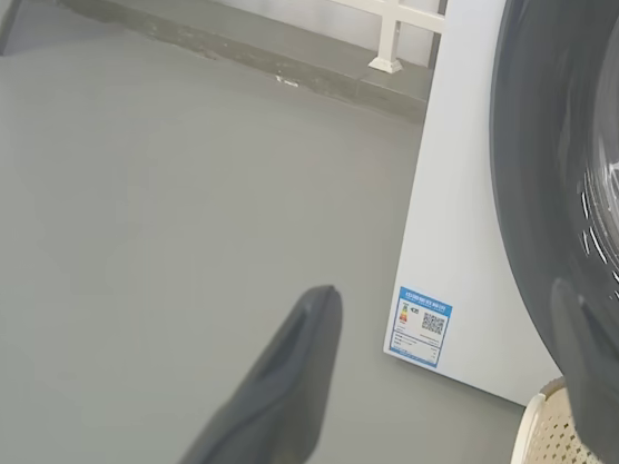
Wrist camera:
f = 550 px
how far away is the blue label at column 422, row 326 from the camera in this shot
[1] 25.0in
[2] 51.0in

[1] 25.0in

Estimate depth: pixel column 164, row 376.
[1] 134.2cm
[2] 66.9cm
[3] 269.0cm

[2] 66.9cm

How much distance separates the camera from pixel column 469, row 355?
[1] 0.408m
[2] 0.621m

[2] 0.621m

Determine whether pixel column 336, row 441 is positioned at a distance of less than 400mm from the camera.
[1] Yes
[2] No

[2] No

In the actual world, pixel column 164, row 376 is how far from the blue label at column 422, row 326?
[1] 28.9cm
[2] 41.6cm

[1] 28.9cm

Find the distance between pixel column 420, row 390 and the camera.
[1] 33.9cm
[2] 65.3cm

[2] 65.3cm

